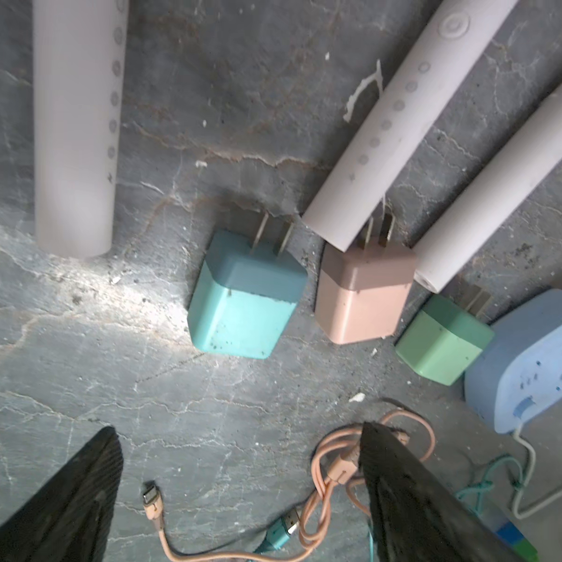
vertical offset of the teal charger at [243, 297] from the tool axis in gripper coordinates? Move the gripper 0.020 meters up.
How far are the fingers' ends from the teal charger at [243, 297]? That's about 0.052 meters.
